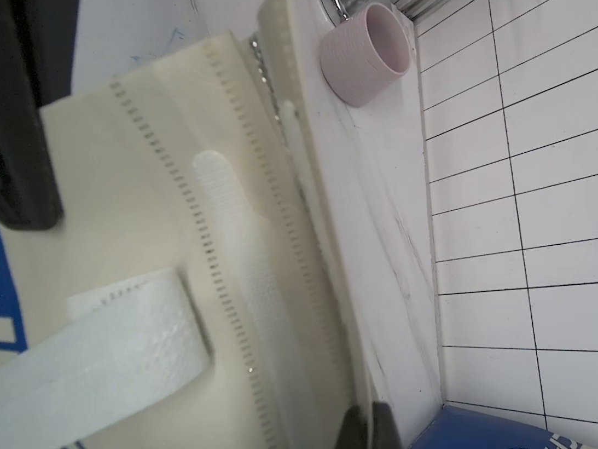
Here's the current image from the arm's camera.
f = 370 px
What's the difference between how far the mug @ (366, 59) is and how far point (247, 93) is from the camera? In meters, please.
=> 0.346
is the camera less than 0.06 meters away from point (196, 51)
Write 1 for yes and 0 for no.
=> 0
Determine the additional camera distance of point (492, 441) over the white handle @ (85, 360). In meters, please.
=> 0.308
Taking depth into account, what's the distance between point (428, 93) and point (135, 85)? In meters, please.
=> 0.658
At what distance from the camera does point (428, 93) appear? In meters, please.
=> 0.653
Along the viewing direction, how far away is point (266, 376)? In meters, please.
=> 0.100
